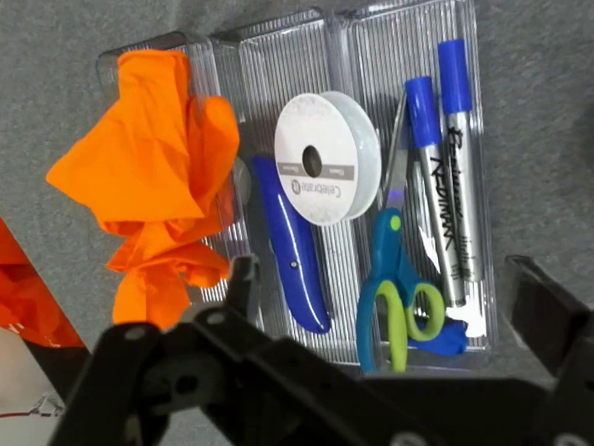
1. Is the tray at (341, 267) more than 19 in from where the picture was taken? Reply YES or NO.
NO
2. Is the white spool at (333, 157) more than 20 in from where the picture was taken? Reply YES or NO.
NO
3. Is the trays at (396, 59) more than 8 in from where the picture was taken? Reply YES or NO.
YES
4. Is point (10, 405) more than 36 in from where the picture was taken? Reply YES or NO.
YES
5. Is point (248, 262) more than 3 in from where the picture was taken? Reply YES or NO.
YES
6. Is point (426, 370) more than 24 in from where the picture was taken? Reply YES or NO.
NO
